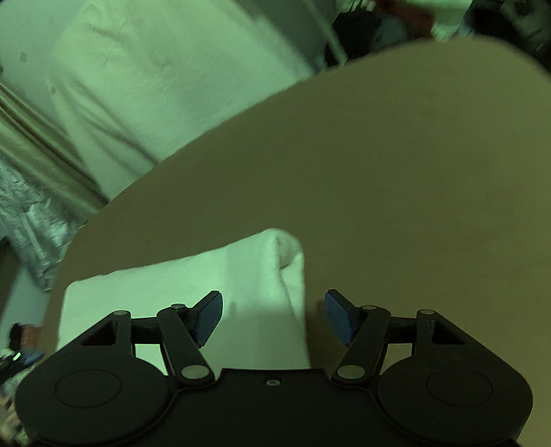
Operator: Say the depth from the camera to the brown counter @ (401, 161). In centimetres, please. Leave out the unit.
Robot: 24.8
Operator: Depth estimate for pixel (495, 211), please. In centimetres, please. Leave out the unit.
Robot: 16.5
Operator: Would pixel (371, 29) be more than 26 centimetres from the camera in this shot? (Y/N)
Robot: Y.
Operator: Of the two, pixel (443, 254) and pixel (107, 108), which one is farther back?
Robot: pixel (107, 108)
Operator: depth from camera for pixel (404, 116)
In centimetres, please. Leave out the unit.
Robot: 27.6
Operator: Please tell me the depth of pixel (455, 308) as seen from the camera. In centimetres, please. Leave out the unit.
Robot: 15.2
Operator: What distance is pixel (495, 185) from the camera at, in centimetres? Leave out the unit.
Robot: 17.4
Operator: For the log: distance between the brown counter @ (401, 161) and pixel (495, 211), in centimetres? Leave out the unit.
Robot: 11.1
